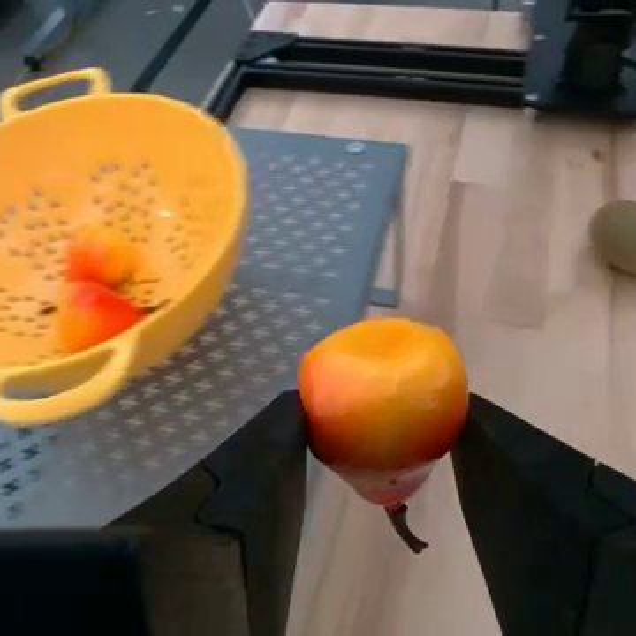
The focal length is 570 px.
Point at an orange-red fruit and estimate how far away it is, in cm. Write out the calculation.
Pixel: (99, 249)
Edge pixels: (68, 255), (135, 255)
Apparent size = 135 - 68 = 67 px
True size ≈ 3.0 cm
Depth = focal length · true size / apparent size = 570 · 3.0 / 67 = 25.5 cm
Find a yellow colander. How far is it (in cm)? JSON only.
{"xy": [119, 159], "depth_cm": 28.4}
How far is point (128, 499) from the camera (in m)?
0.227
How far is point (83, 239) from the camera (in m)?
0.268
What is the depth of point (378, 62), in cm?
63.2
